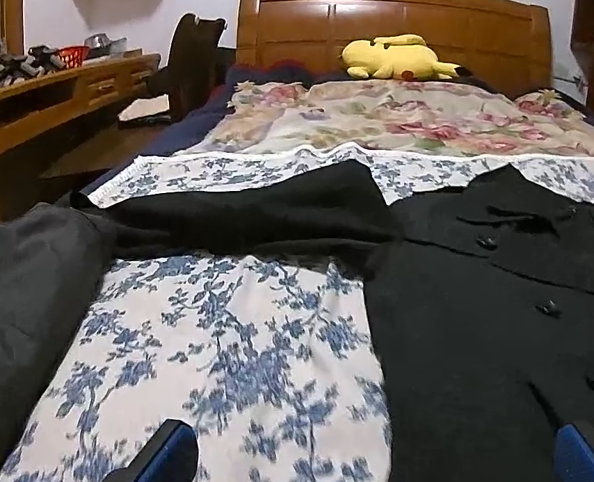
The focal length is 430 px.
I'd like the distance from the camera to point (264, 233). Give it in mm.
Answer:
421 mm.
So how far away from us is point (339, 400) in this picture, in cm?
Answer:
24 cm.
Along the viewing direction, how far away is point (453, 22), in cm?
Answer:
159 cm.
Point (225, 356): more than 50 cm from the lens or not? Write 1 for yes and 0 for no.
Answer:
0
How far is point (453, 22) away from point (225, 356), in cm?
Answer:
179 cm.
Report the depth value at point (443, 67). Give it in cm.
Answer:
151 cm.
